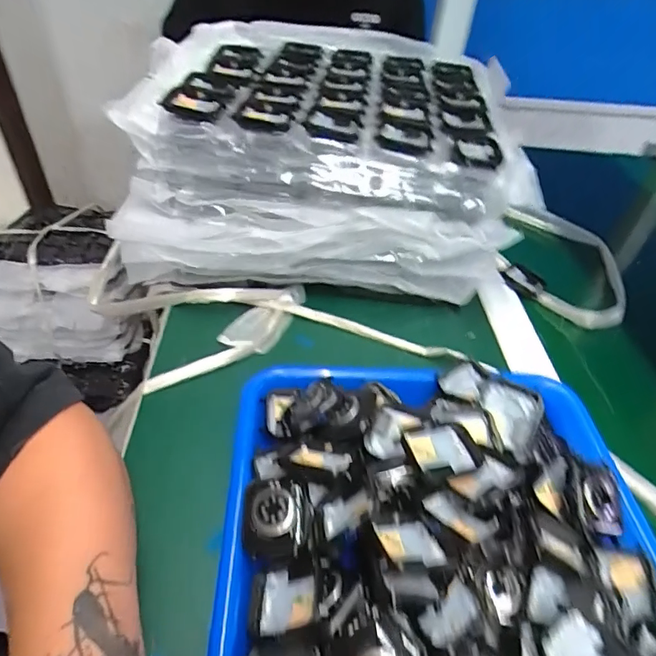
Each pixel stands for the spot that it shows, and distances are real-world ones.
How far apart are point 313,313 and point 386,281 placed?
0.076m

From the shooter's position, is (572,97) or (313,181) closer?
(313,181)

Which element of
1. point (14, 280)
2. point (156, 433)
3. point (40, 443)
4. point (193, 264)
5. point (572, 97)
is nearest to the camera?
point (40, 443)

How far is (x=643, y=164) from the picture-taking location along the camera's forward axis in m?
0.850

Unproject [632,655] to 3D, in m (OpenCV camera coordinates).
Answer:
(0.139, 0.149, 0.216)

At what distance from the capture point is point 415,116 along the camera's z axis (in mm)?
421

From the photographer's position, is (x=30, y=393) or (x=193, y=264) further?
(x=193, y=264)

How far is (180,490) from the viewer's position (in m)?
0.395

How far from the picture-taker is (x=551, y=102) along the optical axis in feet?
3.646

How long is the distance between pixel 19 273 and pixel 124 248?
632 mm

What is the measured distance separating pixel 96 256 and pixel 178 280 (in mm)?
565

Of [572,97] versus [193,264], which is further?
[572,97]

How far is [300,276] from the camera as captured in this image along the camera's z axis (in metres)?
0.438

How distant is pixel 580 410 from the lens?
0.355m

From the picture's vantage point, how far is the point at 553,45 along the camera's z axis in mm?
922

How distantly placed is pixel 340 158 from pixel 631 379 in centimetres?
91.6

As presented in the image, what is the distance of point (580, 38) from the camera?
95.5 centimetres

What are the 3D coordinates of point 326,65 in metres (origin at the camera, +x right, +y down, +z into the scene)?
(-0.002, -0.271, 0.488)

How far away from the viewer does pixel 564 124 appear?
128.2 cm

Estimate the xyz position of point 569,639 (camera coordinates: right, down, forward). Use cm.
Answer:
(11.3, 14.5, 22.1)

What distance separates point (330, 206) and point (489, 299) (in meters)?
0.202

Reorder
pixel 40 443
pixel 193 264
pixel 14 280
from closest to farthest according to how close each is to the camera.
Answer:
1. pixel 40 443
2. pixel 193 264
3. pixel 14 280

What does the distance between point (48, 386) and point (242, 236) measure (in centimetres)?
19.7
